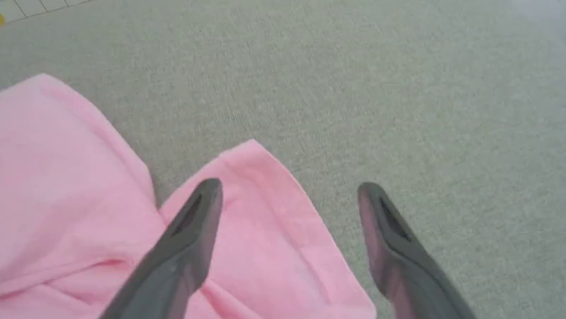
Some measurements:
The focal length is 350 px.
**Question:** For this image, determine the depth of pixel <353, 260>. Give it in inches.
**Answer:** 7.1 inches

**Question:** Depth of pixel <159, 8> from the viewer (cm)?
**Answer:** 35.8 centimetres

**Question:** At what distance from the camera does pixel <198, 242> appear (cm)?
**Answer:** 8.5 centimetres

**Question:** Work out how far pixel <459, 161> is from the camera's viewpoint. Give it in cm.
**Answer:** 21.7 centimetres

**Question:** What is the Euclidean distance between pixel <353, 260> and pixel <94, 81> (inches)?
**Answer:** 9.7 inches

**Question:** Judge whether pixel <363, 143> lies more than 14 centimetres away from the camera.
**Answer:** yes

